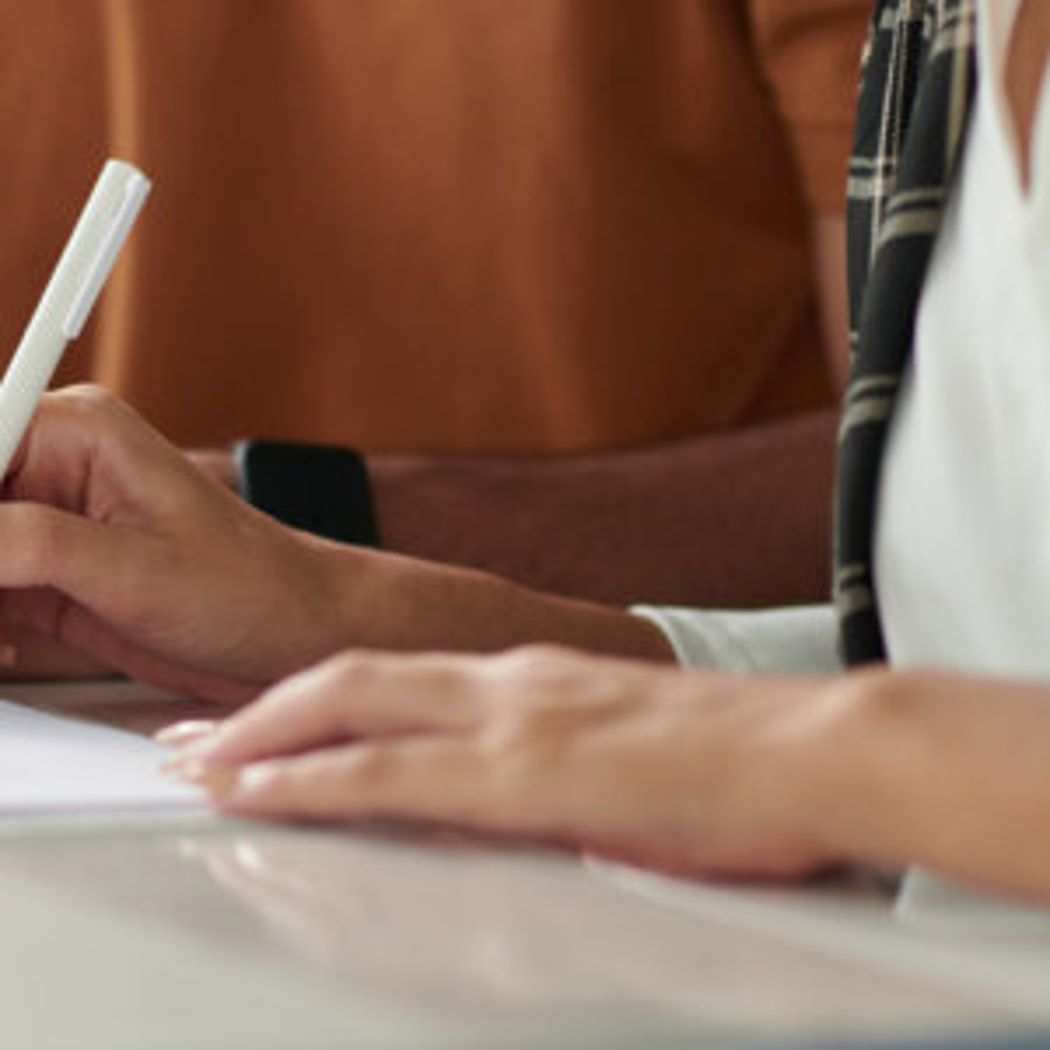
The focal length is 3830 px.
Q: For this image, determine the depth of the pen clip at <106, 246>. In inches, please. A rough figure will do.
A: 34 in
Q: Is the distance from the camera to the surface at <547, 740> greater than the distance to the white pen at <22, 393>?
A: no
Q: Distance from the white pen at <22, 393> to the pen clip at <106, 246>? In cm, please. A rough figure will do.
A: 4 cm
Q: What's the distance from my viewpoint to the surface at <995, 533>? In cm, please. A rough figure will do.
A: 77 cm
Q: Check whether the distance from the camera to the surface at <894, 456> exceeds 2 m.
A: no
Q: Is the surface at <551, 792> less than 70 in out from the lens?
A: yes
